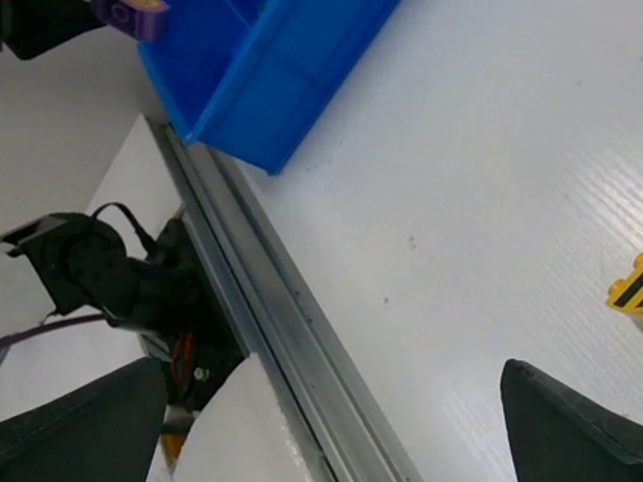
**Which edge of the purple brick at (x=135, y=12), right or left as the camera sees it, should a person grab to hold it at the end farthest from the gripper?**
left

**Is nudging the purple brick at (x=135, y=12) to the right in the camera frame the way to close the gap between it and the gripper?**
yes

